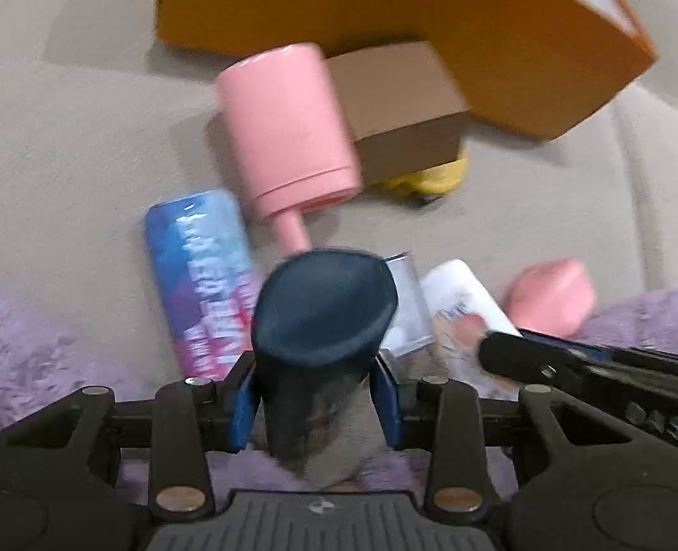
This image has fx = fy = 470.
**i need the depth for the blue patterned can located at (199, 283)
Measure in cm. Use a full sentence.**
Looking through the camera, the blue patterned can located at (199, 283) is about 19.2 cm away.

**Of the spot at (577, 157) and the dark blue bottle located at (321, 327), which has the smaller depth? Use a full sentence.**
In this photo, of the spot at (577, 157) and the dark blue bottle located at (321, 327), the one closer to the camera is the dark blue bottle located at (321, 327).

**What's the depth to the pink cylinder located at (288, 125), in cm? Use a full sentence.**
The pink cylinder located at (288, 125) appears at a camera distance of 19.4 cm.

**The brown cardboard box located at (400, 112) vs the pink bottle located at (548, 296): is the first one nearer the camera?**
Yes.

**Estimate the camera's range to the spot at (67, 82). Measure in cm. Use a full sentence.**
In this image, the depth of the spot at (67, 82) is roughly 22.4 cm.

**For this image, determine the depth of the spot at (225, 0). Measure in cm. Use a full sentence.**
From where the picture was taken, the spot at (225, 0) is about 20.5 cm away.

